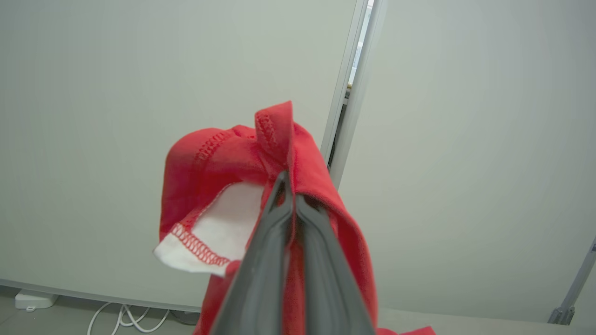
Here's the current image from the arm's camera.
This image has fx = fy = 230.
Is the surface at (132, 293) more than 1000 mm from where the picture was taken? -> no
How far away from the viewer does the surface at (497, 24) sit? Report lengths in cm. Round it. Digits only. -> 56
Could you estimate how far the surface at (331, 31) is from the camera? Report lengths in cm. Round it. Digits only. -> 55
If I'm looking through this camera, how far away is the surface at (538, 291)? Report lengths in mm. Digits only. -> 792
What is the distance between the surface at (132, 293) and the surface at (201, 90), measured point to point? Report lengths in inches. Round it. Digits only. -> 24
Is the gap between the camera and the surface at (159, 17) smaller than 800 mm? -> yes
